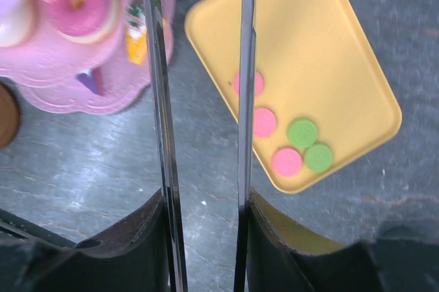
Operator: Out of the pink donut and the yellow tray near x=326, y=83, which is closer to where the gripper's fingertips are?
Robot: pink donut
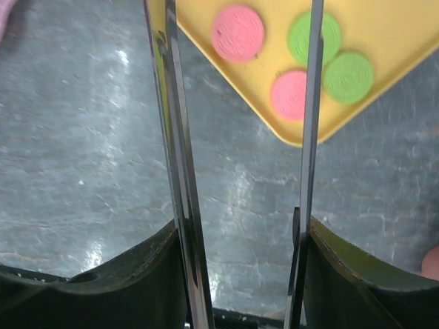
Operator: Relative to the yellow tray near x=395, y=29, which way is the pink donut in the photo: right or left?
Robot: left
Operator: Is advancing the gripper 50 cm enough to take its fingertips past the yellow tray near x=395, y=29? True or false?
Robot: True
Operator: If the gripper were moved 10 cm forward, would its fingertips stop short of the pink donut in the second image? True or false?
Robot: True
